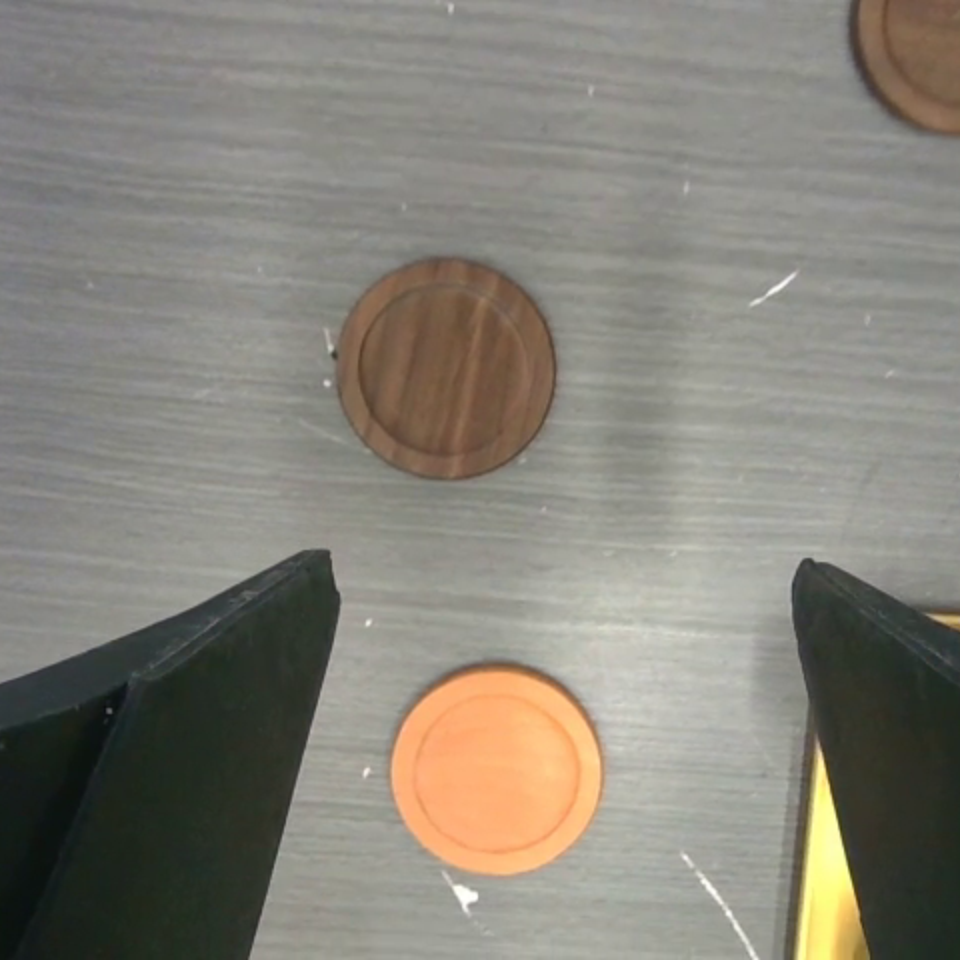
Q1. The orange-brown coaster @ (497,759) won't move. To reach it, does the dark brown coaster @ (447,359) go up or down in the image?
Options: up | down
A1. down

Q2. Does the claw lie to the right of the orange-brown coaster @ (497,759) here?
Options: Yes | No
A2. Yes

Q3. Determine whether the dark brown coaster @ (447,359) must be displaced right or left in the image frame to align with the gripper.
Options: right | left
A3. right

